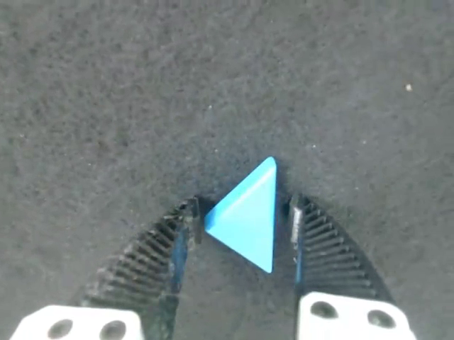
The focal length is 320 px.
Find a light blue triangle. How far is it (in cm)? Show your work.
Location: (249, 220)
Edges: (208, 212), (274, 215)
Apparent span = √((274 - 208)² + (215 - 212)²) = 66 px
Real span ≈ 2.5 cm
Distance from the camera = focal length × real span / apparent span = 320 × 2.5 / 66 = 12.1 cm
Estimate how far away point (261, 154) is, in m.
0.109
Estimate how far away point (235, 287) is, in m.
0.141
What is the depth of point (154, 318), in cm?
7.9
